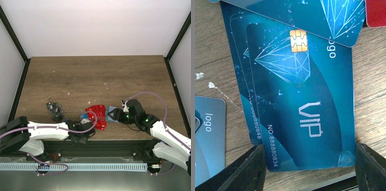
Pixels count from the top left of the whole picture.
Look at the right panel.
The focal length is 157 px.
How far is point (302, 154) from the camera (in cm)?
9.3
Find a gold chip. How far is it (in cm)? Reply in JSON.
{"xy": [298, 41], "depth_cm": 8.0}
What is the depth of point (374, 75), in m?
0.087
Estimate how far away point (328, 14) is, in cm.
7.7
